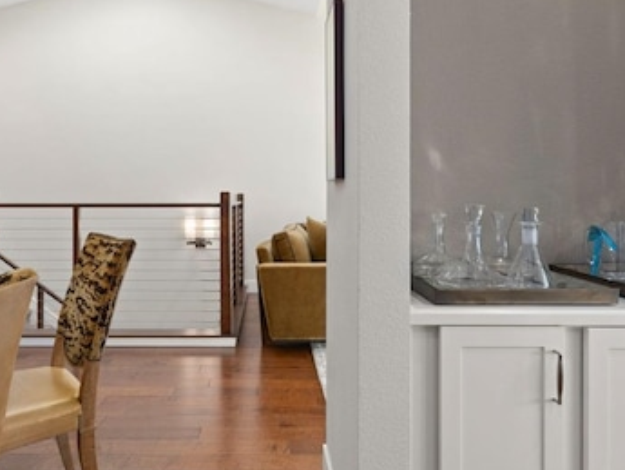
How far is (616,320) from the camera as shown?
6.28 ft

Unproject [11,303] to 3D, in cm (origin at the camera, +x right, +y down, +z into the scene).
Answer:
(-44, 10, 102)

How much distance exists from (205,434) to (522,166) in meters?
1.87

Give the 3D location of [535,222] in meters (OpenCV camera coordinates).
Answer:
(0.64, -0.04, 2.11)

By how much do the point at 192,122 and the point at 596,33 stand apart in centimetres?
574

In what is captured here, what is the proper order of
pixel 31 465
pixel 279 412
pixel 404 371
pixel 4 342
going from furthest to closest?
pixel 279 412 → pixel 31 465 → pixel 404 371 → pixel 4 342

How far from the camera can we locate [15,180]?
7.70 meters

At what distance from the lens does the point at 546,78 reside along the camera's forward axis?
2477mm

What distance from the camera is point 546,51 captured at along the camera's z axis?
2471 millimetres

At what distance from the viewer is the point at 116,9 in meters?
7.63

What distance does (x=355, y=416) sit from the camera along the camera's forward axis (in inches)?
77.7

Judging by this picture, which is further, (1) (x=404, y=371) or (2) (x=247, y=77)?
(2) (x=247, y=77)

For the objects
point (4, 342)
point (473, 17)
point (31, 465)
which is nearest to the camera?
point (4, 342)

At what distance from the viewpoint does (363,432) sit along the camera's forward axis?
1888mm

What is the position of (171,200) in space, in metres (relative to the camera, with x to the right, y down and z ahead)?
(-1.56, -0.38, 7.76)

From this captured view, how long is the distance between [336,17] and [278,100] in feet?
18.6

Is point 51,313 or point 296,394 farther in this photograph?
point 51,313

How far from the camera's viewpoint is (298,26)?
765 centimetres

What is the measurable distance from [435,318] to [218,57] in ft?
20.8

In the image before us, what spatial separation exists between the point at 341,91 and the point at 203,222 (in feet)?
19.1

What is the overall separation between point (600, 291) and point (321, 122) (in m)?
5.96

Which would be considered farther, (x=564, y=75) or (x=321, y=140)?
(x=321, y=140)

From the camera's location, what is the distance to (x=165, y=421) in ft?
11.4
